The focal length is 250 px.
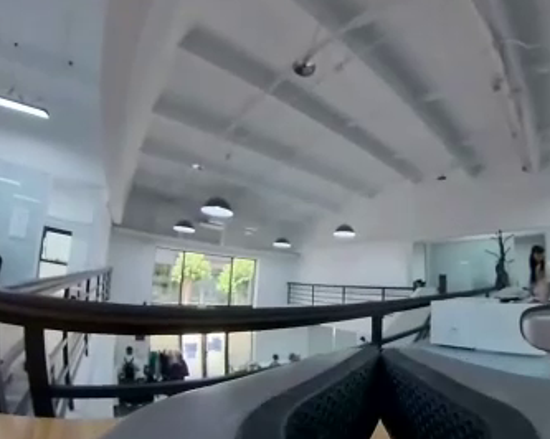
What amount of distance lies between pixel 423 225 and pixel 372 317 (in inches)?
193.48

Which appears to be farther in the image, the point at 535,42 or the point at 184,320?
the point at 535,42

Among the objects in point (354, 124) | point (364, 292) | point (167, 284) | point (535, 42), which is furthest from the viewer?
point (167, 284)

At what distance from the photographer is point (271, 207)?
7.45 meters

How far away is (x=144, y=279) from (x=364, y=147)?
6.24 m

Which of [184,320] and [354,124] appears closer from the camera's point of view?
[184,320]

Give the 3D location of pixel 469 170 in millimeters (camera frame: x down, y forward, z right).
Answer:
(-1112, 4149, 4010)

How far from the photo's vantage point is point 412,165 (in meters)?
5.06

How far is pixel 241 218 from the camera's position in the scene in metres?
7.25

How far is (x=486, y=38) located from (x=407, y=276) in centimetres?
502.9

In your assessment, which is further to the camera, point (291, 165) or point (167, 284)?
point (167, 284)

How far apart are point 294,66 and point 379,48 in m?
1.25

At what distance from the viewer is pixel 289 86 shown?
11.772 feet

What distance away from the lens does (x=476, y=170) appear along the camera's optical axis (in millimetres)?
4260

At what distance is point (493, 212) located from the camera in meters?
3.92

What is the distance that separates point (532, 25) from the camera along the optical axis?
3.945 ft

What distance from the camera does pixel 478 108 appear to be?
2721 mm

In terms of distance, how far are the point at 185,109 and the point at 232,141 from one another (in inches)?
38.37

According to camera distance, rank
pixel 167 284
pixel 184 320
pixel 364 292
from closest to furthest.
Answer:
1. pixel 184 320
2. pixel 364 292
3. pixel 167 284

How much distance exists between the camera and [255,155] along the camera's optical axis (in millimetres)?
5370

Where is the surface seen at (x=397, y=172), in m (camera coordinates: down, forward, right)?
(-1.091, 5.052, 2.641)

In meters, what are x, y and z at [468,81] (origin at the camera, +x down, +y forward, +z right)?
(-1.904, 2.361, 2.347)

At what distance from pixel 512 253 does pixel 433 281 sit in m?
2.05
